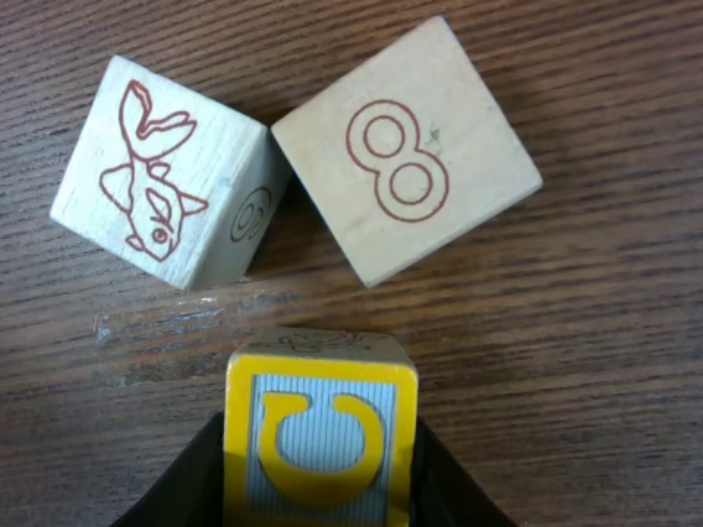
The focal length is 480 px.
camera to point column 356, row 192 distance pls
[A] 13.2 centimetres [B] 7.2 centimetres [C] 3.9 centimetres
B
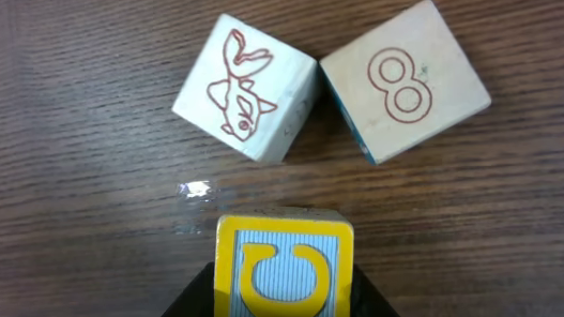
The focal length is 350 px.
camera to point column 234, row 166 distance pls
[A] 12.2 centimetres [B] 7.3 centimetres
A
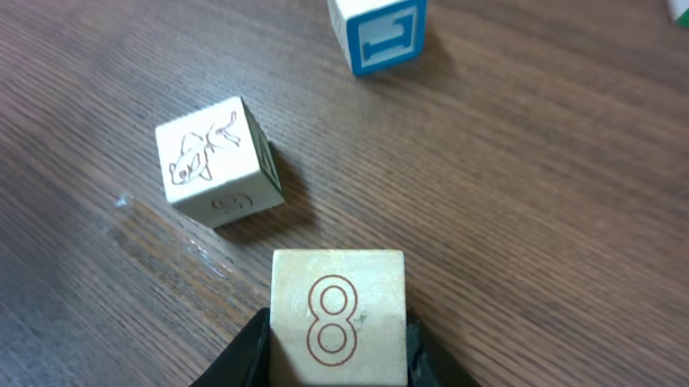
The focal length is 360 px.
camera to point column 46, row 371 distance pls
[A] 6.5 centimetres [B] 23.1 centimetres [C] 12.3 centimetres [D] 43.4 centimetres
C
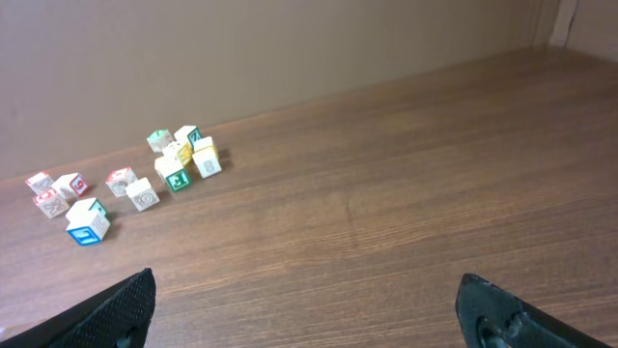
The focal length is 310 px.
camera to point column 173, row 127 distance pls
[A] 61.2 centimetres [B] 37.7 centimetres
A
